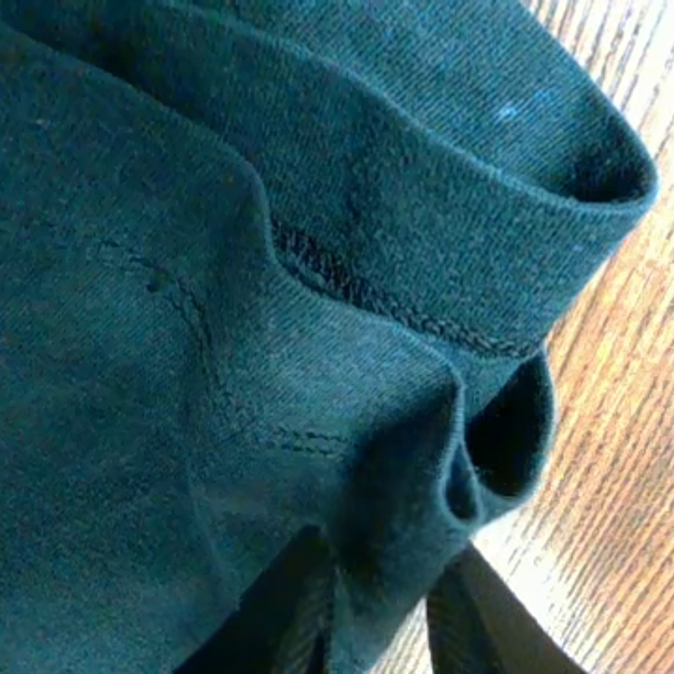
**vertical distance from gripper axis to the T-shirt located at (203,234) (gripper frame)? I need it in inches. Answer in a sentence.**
Aligning the fingers with the T-shirt, as seen in the wrist camera, takes a vertical move of 2 inches up.

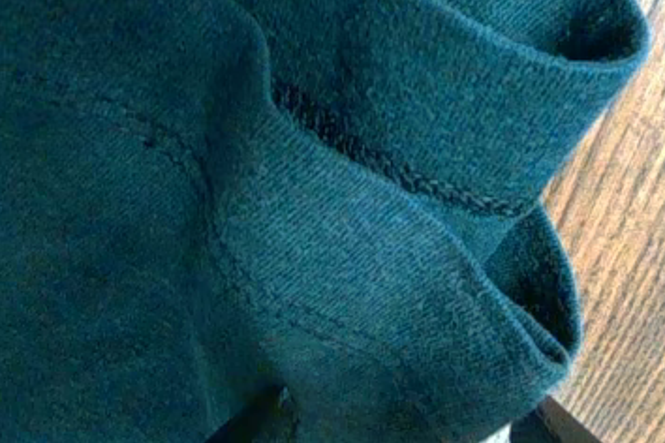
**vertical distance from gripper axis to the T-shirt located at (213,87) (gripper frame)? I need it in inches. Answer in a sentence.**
Aligning the fingers with the T-shirt, as seen in the wrist camera, takes a vertical move of 2 inches up.

